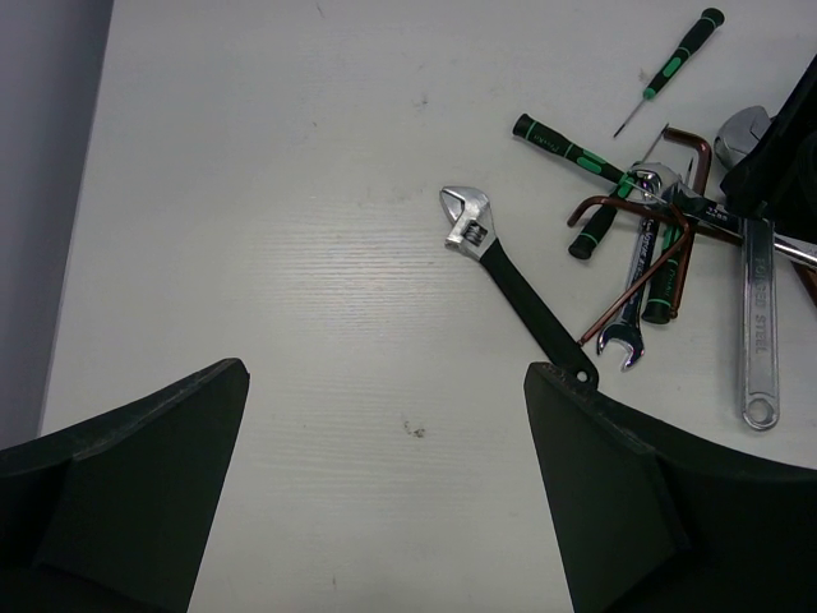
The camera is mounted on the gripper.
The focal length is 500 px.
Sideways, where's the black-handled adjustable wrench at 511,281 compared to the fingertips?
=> Right: 8.5 centimetres
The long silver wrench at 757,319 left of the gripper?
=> Nope
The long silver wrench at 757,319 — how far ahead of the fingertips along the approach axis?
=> 15.3 centimetres
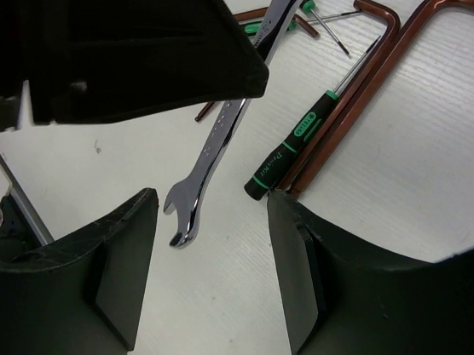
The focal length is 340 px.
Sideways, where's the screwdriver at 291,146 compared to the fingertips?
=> Right: 5.8 centimetres
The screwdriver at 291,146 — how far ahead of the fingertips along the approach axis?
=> 8.3 centimetres
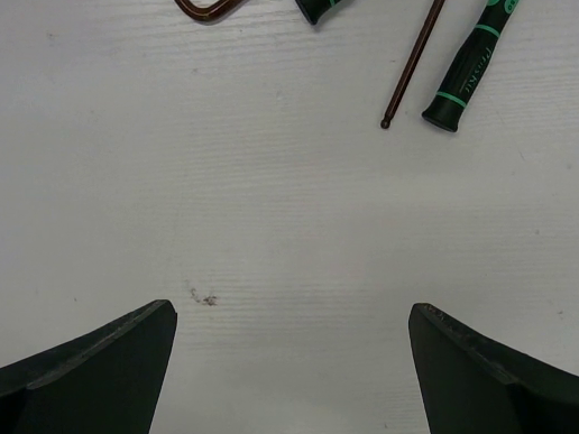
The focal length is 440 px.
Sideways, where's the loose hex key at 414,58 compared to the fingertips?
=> Right: 5.8 centimetres
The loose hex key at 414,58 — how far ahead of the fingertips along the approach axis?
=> 13.6 centimetres
